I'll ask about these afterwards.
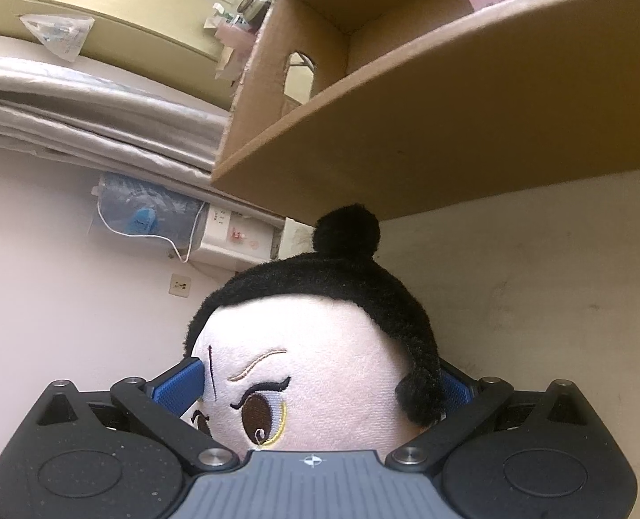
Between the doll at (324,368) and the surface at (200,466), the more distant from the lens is the doll at (324,368).
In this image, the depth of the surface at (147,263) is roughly 120.9 centimetres.
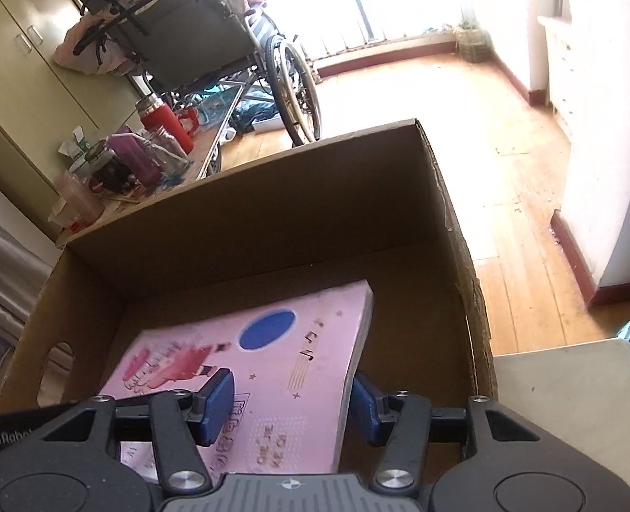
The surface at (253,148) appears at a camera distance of 170.9 centimetres.
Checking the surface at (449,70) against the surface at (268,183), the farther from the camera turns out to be the surface at (449,70).
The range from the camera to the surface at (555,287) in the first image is 14.4 centimetres.
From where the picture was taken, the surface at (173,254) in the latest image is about 32.7 centimetres away.
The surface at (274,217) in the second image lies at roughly 28.6 centimetres from the camera.
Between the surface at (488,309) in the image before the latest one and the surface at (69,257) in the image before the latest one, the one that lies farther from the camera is the surface at (69,257) in the image before the latest one.
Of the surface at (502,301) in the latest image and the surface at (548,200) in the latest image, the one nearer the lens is the surface at (502,301) in the latest image.
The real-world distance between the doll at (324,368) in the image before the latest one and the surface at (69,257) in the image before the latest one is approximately 127.6 centimetres.
